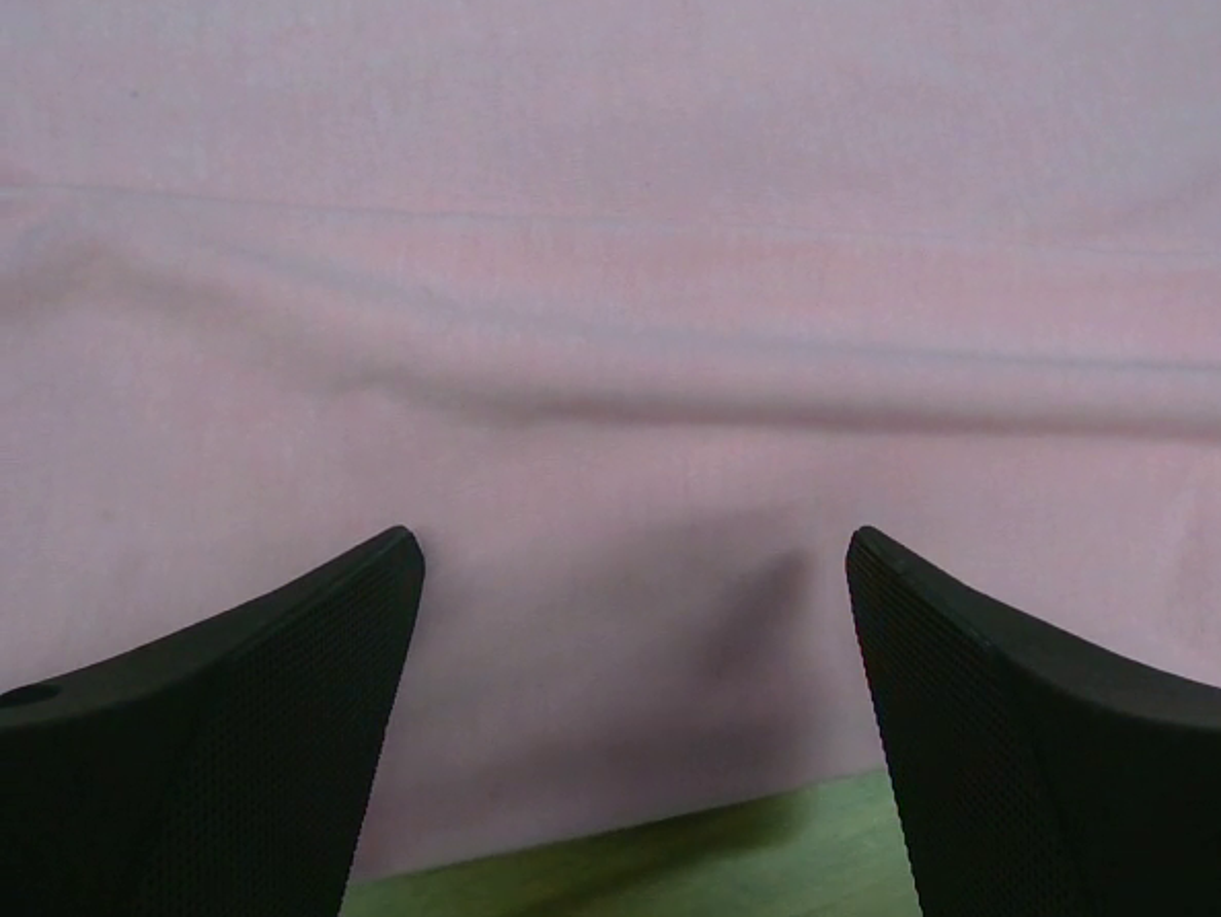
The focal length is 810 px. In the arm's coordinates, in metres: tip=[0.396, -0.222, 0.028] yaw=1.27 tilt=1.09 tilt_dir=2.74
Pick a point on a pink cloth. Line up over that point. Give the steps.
Pink cloth: at (632, 272)
Where the gripper would land: (619, 554)
Error right in the image ≈ 0.002 m
Error up in the image ≈ 0.060 m
Image right, in the arm's axes = (cos(yaw), sin(yaw)) = (cos(1.27), sin(1.27)) = (0.296, 0.955)
Image up, in the arm's axes = (-sin(yaw), cos(yaw)) = (-0.955, 0.296)
Move = error right × image right + error up × image up = 0.002 × (0.296, 0.955) + 0.060 × (-0.955, 0.296) = (-0.057, 0.020) m
Target = tip + move = (0.396, -0.222) + (-0.057, 0.020) = (0.339, -0.202) m
Distance to move = √((-0.057)² + 0.020²) = 0.060 m
Lined up before the move (within 0.02 m)? 0.060 ≥ 0.02, so no
